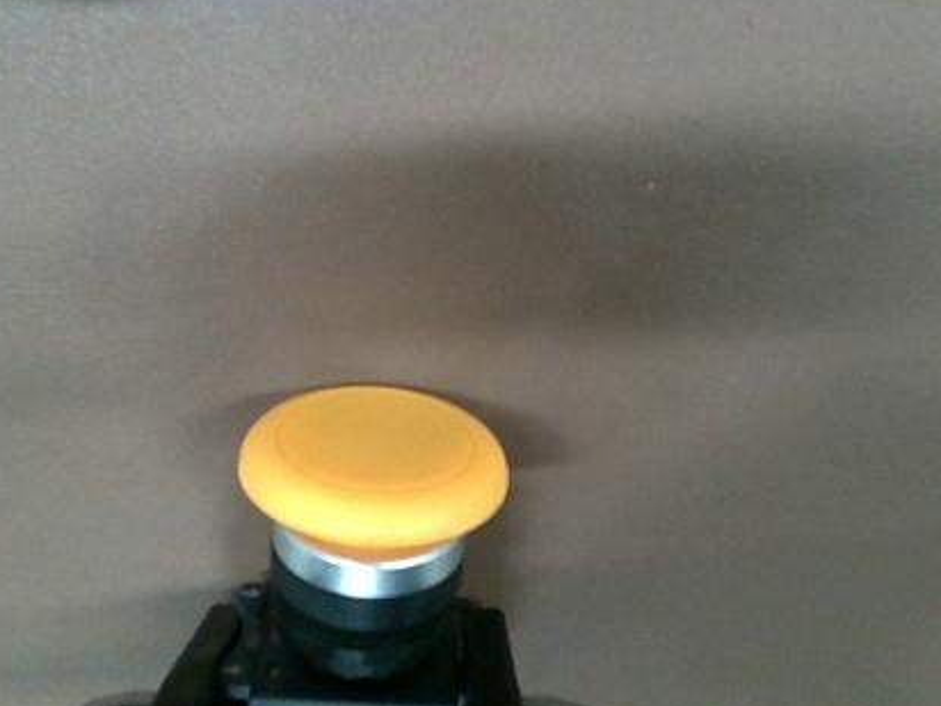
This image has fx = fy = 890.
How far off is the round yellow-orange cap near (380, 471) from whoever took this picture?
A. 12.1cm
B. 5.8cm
A
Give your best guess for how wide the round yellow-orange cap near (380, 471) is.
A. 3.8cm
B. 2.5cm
A
